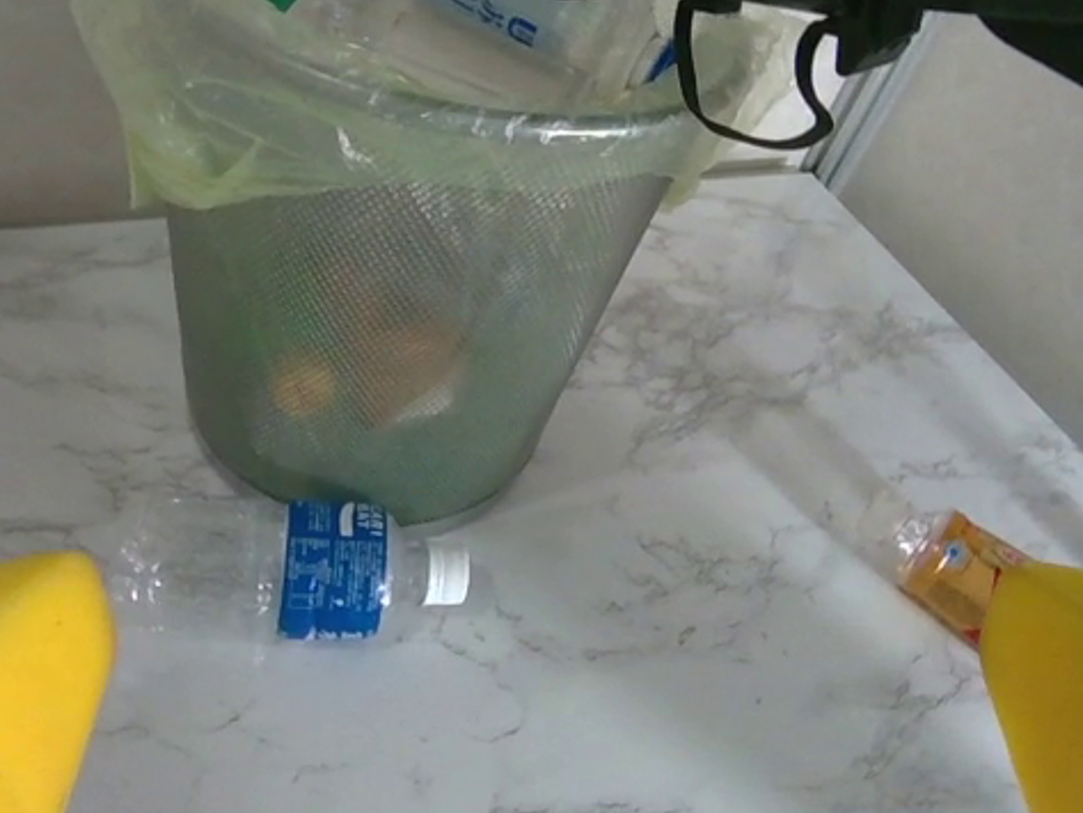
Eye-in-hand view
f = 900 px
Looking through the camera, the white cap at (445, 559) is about 0.440 m away.
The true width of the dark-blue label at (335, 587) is 0.044 m.
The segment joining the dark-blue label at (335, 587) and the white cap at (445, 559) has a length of 0.057 m.
